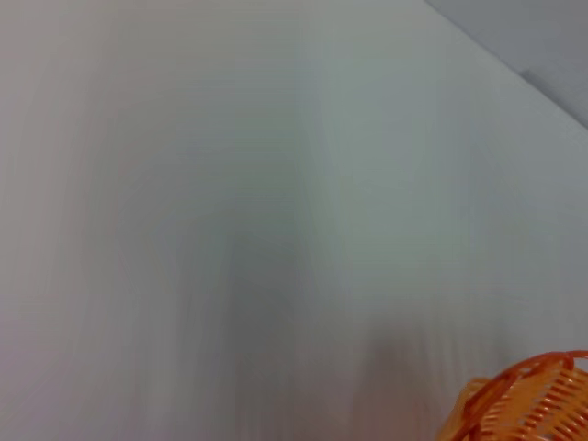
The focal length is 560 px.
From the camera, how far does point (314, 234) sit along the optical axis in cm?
24.5

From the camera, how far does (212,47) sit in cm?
23.5

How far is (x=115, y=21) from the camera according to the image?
0.669 feet

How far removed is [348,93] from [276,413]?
16.9 cm

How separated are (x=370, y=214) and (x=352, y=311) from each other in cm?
5.5

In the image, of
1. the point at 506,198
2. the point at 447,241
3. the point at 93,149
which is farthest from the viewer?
the point at 506,198

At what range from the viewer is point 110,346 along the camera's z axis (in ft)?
0.552

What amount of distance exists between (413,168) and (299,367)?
0.491 feet

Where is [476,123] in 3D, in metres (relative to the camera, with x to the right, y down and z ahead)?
(0.132, -0.070, 0.394)

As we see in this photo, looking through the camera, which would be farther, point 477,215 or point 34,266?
point 477,215

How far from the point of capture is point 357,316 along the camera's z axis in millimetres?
250

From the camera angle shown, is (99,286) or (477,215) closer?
(99,286)

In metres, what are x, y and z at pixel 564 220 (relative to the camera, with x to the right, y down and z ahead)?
(0.225, -0.002, 0.459)

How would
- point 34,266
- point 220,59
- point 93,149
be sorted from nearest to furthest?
1. point 34,266
2. point 93,149
3. point 220,59

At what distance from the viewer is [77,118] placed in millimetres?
183

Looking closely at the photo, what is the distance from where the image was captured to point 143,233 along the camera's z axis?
18.7 centimetres

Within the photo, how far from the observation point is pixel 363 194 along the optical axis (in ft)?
0.915

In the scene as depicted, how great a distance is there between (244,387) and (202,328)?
0.026 meters

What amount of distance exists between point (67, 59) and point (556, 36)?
0.389 m

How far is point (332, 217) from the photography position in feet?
0.842

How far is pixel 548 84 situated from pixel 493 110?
4.78 inches

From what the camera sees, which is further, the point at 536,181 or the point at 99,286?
the point at 536,181

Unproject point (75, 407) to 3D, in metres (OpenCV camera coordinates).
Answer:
(-0.059, 0.051, 0.156)
